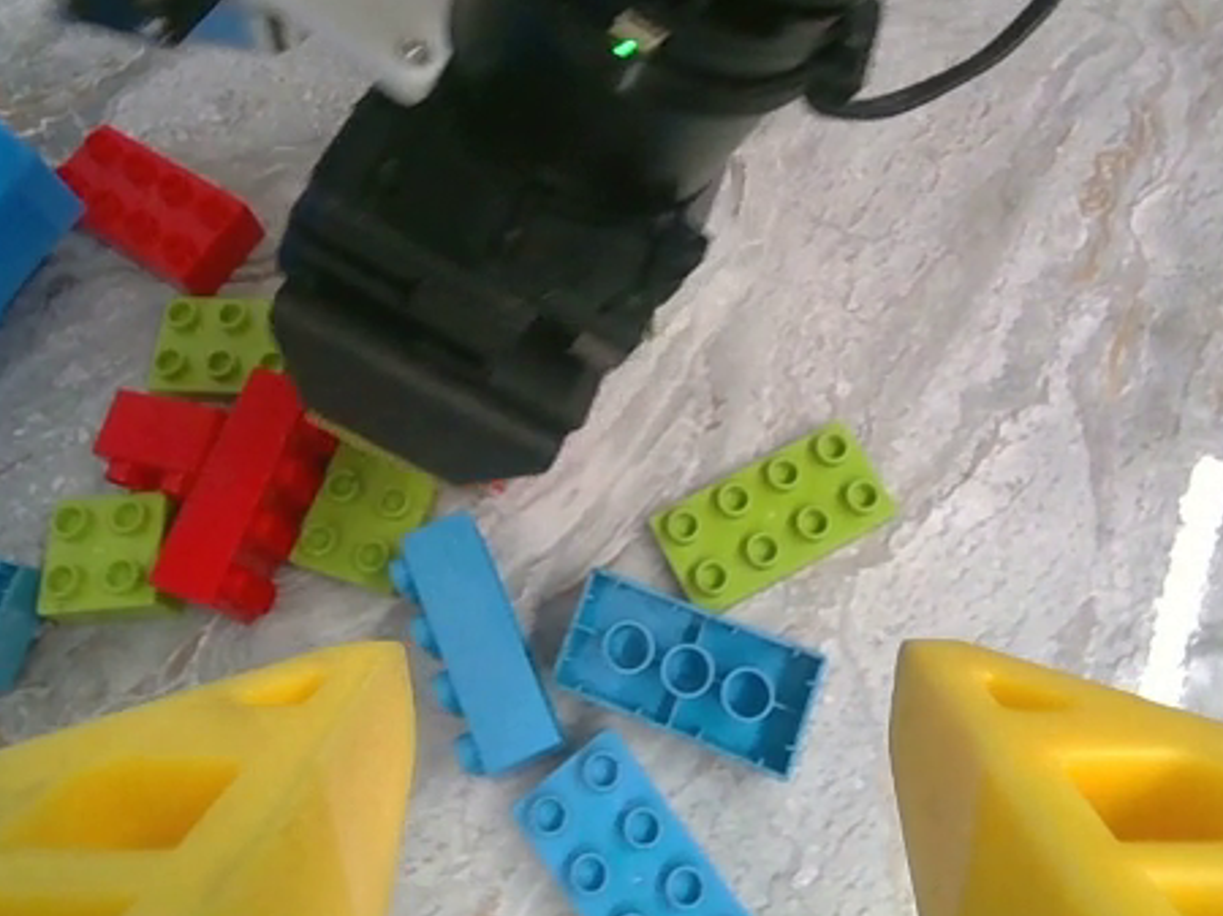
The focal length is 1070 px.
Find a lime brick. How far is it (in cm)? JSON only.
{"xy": [813, 496], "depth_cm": 30.1}
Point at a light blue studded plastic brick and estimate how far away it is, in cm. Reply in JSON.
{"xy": [637, 882], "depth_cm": 25.0}
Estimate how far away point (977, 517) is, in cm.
30.7
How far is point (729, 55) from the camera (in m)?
0.156
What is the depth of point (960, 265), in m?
0.343
